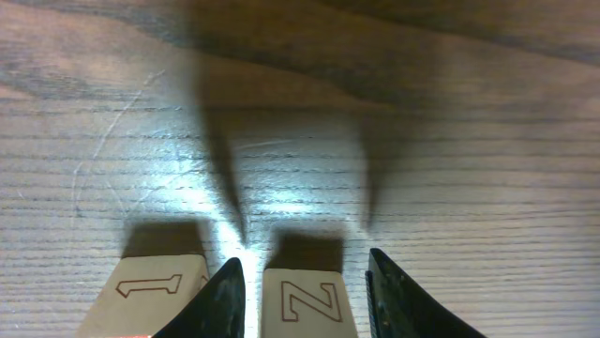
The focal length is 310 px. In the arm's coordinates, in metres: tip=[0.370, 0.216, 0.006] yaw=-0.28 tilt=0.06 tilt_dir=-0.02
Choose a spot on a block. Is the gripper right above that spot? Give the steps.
Block: at (307, 311)
Spot straight below the gripper: (294, 251)
Gap right in the image: about 0.004 m
Gap up in the image: about -0.009 m
Image right, in the arm's axes = (cos(yaw), sin(yaw)) = (cos(-0.28), sin(-0.28)) = (0.961, -0.276)
Image up, in the arm's axes = (-sin(yaw), cos(yaw)) = (0.276, 0.961)
Move = gap right * image right + gap up * image up = 0.004 * (0.961, -0.276) + (-0.009) * (0.276, 0.961) = (0.001, -0.010) m
Goal = tip + move = (0.370, 0.216) + (0.001, -0.010) = (0.371, 0.206) m
Length of the move = sqrt(0.001^2 + (-0.010)^2) = 0.010 m
Lined up (within 0.02 m)? 0.010 < 0.02, so yes
